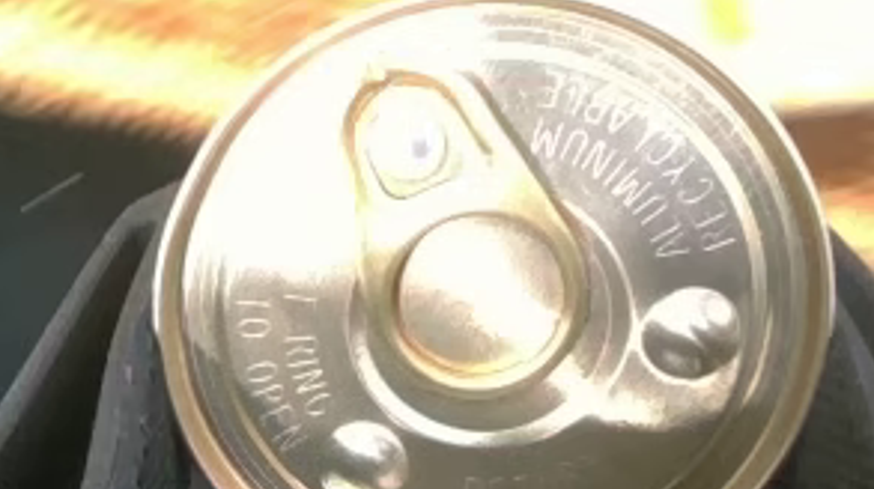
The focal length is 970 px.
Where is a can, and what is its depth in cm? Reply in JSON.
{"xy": [493, 281], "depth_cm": 9.8}
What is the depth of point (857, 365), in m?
0.100
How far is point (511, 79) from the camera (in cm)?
9.7
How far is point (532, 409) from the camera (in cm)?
10.0
